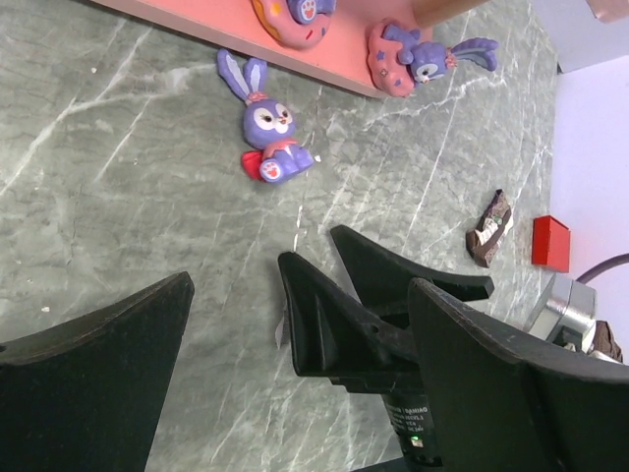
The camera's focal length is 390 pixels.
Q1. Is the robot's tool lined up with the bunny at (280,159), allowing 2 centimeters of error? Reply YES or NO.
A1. NO

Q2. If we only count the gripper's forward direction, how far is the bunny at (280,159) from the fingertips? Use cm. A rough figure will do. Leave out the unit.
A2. 12

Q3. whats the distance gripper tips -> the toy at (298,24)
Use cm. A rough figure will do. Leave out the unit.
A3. 17

